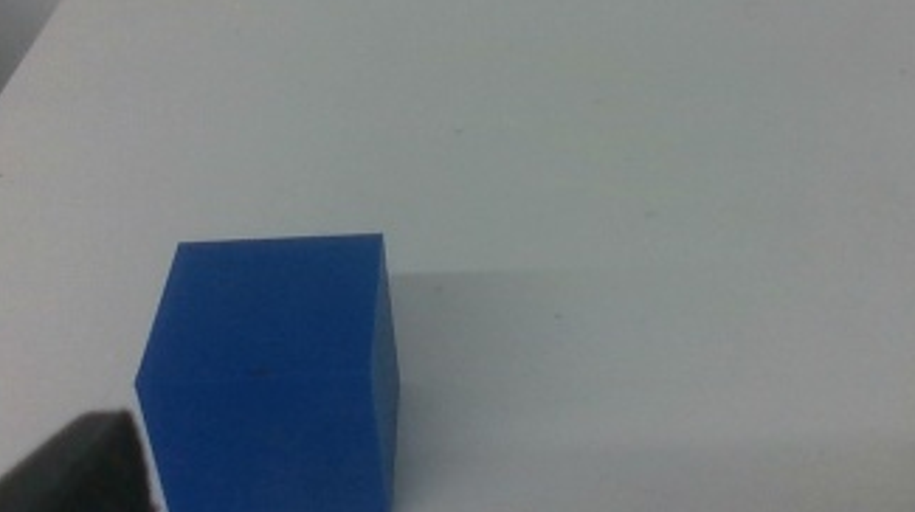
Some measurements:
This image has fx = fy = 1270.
[INFO] the blue cube camera range: 27.0 cm
[INFO] end effector lateral offset to the blue cube: Left 5.4 cm
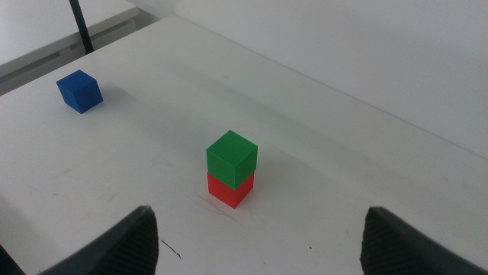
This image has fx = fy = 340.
[INFO] the green cube camera range: 45.2 cm
[INFO] end effector lateral offset to the green cube: Left 2.3 cm
